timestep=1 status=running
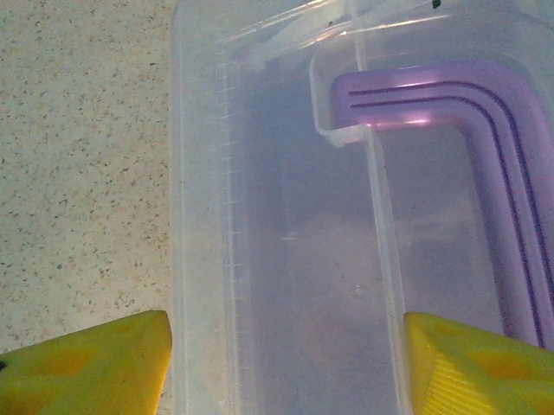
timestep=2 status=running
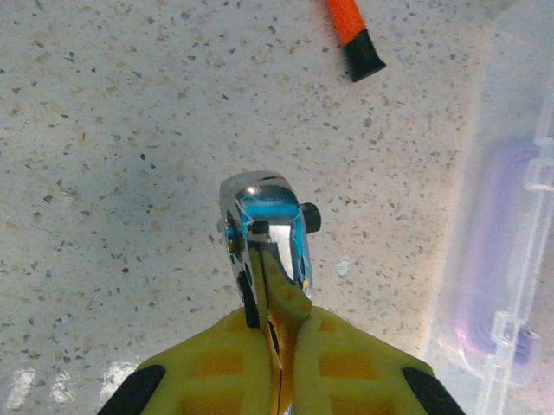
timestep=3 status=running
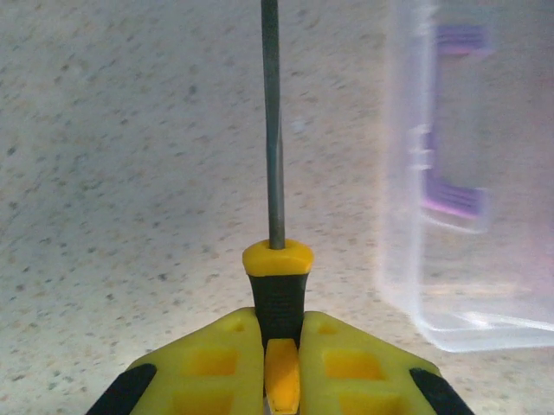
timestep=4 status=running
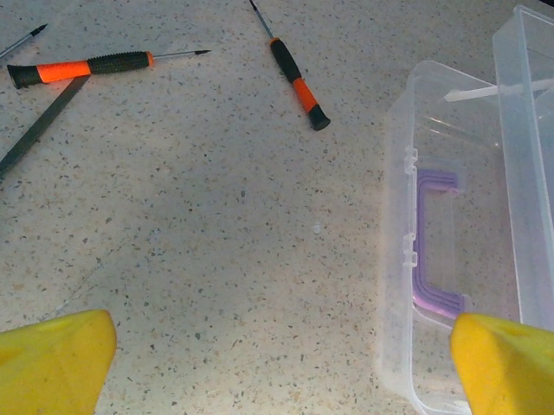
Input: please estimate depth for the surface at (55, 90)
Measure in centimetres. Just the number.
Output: 24
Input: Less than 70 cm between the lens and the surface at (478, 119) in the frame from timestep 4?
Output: yes
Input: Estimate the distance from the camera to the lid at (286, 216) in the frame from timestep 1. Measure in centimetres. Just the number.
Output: 23
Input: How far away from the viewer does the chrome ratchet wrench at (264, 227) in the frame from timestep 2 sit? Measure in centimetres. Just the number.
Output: 7
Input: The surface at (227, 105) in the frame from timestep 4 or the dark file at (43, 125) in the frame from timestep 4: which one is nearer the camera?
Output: dark file at (43, 125) in the frame from timestep 4
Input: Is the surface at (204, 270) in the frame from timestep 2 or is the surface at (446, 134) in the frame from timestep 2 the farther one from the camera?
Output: surface at (446, 134) in the frame from timestep 2
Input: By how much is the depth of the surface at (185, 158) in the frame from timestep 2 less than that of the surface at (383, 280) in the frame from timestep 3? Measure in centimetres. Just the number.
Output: 8
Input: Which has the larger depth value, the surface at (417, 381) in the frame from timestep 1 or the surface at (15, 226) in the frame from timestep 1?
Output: surface at (15, 226) in the frame from timestep 1
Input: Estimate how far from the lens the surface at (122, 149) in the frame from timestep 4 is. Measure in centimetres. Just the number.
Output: 24
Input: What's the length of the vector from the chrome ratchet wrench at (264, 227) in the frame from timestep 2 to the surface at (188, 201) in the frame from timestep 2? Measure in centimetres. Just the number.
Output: 8
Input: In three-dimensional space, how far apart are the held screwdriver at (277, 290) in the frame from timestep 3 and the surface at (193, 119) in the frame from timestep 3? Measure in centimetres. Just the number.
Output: 14
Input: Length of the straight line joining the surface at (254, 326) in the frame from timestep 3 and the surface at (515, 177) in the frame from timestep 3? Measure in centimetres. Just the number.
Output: 26
